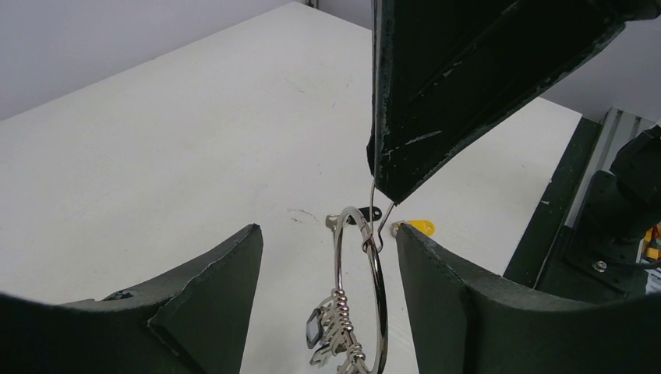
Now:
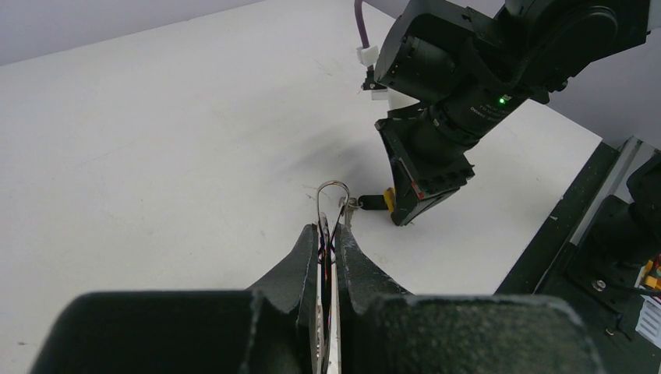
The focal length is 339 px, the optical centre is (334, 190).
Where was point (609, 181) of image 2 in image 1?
[595, 156]
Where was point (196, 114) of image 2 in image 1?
[171, 152]
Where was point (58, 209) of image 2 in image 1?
[41, 272]
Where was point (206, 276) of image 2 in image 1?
hidden
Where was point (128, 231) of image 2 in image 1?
[115, 284]
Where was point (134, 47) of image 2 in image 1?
[103, 94]
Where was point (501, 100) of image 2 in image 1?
moved
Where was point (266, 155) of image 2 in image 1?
[247, 184]
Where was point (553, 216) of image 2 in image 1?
[544, 200]
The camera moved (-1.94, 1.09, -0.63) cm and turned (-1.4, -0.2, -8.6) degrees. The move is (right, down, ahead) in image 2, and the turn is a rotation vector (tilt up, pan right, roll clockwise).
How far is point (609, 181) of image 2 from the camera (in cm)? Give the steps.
Same point in image 1: (595, 156)
Lens distortion: small
With the camera's turn undone = (595, 156) rotated by (1.4, 0.2, 8.6) degrees = (600, 187)
Disparity in x = 600 - 609 = -9 px, too small to triangulate
Estimated depth ≈ 53.6 cm
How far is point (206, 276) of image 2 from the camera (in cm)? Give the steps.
Same point in image 1: hidden, so can't triangulate
Estimated depth ≈ 34.7 cm
